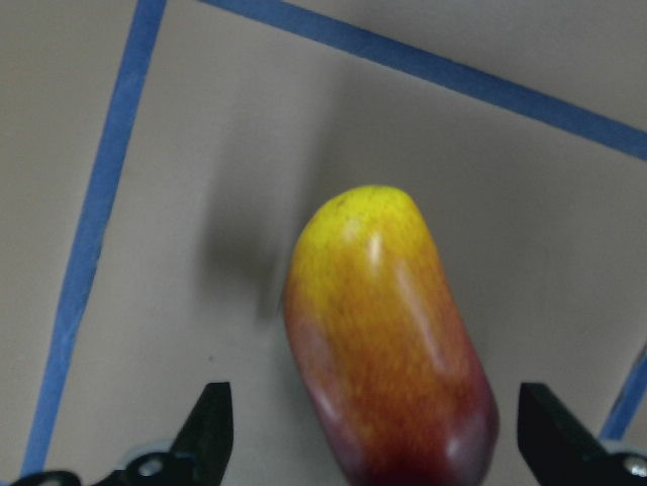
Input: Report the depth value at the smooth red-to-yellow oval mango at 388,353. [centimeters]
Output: about 15.0 centimeters
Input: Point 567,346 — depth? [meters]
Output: about 0.209 meters
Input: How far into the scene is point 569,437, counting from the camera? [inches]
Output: about 4.4 inches
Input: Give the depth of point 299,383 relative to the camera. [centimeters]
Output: about 21.3 centimeters
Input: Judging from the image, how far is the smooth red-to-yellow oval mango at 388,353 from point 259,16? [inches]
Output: about 5.2 inches
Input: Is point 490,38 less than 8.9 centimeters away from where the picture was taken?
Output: no
